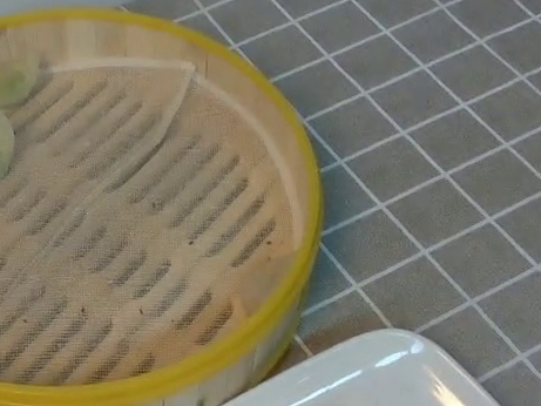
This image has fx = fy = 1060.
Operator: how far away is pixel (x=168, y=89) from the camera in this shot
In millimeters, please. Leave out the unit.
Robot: 615
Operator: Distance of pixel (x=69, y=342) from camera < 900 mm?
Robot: yes
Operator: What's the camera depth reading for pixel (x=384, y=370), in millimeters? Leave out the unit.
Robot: 536
